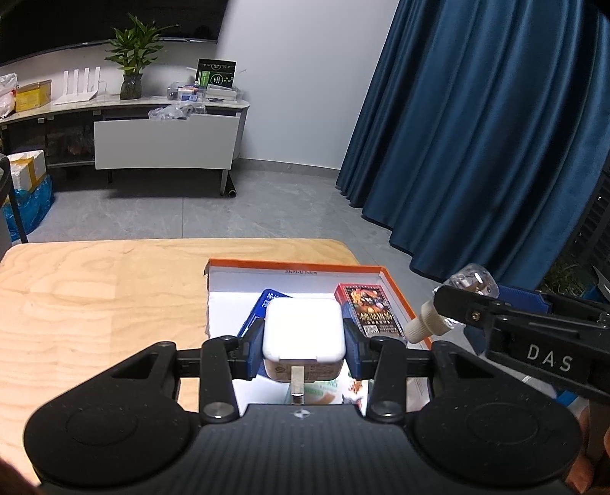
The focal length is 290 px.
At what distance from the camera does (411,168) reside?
1.277 metres

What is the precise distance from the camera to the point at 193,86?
110.4 centimetres

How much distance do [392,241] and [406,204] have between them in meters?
0.197

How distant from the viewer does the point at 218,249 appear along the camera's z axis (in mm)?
383

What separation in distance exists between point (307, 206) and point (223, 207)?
1.423 ft

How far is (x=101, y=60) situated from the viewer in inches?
33.63

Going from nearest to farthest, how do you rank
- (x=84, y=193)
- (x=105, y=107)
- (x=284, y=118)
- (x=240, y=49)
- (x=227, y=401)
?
(x=227, y=401), (x=105, y=107), (x=84, y=193), (x=240, y=49), (x=284, y=118)

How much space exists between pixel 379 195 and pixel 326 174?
20.14 inches

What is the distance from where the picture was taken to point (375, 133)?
137.0cm

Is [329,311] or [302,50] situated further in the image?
[302,50]

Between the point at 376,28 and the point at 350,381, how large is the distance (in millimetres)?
1784

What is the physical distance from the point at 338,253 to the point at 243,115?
0.991 meters

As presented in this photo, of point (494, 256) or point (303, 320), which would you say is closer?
point (303, 320)

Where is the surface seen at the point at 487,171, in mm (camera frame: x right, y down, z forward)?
(708, -341, 889)

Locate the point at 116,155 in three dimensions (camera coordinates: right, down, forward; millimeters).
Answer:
(-731, -409, 883)

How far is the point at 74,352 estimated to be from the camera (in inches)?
7.91

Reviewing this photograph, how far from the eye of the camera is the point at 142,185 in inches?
47.06

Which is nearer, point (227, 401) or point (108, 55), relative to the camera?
point (227, 401)

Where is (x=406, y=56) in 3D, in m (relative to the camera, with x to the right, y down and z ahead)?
(0.518, -1.023, 1.088)

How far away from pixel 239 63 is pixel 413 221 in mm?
1197

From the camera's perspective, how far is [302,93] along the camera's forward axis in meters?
1.403

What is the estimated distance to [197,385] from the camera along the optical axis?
22.5 cm

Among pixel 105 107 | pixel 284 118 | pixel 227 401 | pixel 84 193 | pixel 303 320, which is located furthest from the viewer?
pixel 284 118
